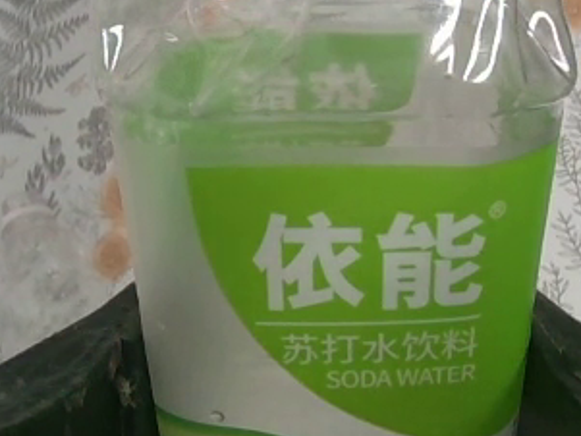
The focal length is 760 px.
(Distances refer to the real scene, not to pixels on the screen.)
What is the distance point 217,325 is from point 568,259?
372 mm

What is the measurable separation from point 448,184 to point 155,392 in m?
0.050

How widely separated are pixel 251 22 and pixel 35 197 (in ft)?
1.566

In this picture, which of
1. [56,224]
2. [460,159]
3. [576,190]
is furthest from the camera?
[56,224]

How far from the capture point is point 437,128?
8.0 cm

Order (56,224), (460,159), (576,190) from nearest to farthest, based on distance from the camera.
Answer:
(460,159), (576,190), (56,224)

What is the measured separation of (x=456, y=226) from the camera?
8.3 centimetres

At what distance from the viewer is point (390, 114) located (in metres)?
0.079

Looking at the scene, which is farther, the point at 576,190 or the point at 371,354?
the point at 576,190

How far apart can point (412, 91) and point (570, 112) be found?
15.49 inches

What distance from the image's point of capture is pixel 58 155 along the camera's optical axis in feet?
1.739

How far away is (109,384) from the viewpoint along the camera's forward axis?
0.089 m

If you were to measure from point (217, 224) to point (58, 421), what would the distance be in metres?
0.026

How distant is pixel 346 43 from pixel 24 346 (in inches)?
18.63

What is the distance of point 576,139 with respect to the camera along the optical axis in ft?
1.427

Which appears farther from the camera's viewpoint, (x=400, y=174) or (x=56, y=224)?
(x=56, y=224)

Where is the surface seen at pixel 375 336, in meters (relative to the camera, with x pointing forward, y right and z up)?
(0.088, 0.010, -0.014)

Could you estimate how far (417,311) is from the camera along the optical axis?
3.42 inches

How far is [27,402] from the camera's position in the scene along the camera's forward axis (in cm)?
7.9

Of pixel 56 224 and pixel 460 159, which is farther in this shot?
pixel 56 224

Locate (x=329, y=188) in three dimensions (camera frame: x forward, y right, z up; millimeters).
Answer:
(81, 4, 3)

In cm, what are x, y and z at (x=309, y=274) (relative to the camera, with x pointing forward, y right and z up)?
(8.5, 0.2, -0.6)

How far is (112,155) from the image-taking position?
1.700ft
